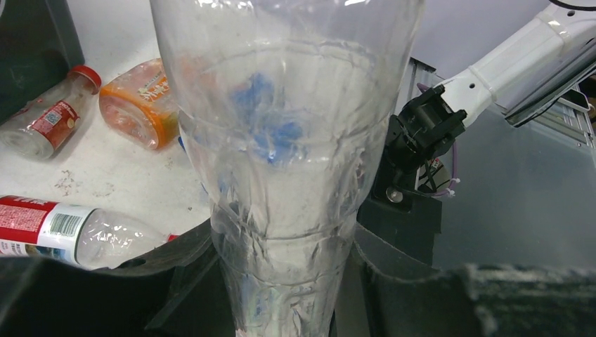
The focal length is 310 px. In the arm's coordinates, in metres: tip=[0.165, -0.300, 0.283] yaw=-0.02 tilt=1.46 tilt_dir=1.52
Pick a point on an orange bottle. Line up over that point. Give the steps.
Orange bottle: at (137, 103)
Spot straight below the gripper: (236, 302)
Offset right in the picture ≈ -0.165 m
Offset up in the picture ≈ 0.227 m
Picture right, in the arm's axes = (cos(yaw), sin(yaw)) = (cos(-0.02), sin(-0.02)) = (1.000, -0.020)
Picture up, in the arm's axes = (-sin(yaw), cos(yaw)) = (0.020, 1.000)
Move = offset right * picture right + offset up * picture up = -0.165 * (1.000, -0.020) + 0.227 * (0.020, 1.000) = (-0.160, 0.230) m
New position = tip + move = (0.165, -0.300) + (-0.160, 0.230) = (0.005, -0.070) m
Length of the move = sqrt((-0.160)^2 + 0.230^2) = 0.280 m
Already lined up (within 0.02 m)? 0.280 >= 0.02, so no
